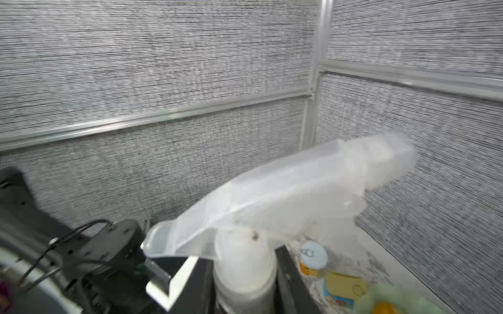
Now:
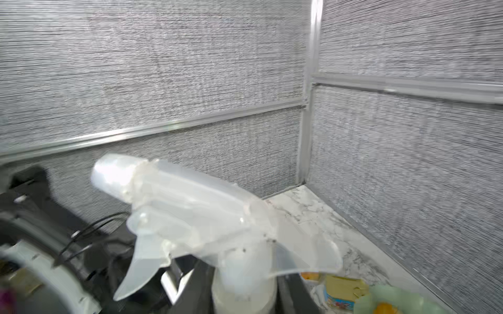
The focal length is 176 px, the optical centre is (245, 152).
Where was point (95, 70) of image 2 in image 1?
[81, 51]
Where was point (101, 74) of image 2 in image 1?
[89, 56]
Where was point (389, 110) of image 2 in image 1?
[402, 104]
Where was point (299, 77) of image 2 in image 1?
[306, 64]
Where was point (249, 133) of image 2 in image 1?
[250, 123]
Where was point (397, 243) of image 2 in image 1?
[397, 240]
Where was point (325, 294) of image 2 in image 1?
[325, 291]
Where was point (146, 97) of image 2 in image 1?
[140, 83]
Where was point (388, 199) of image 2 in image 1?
[392, 196]
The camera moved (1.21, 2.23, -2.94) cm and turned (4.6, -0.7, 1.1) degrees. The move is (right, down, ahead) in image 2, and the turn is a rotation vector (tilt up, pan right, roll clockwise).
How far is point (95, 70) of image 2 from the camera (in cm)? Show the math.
Same point in image 1: (81, 51)
Lens distortion: small, but non-square pixels can throw off triangulation
Depth ≈ 47.8 cm
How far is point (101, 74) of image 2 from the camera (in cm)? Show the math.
Same point in image 1: (89, 56)
Lens distortion: small, but non-square pixels can throw off triangulation
Depth ≈ 48.6 cm
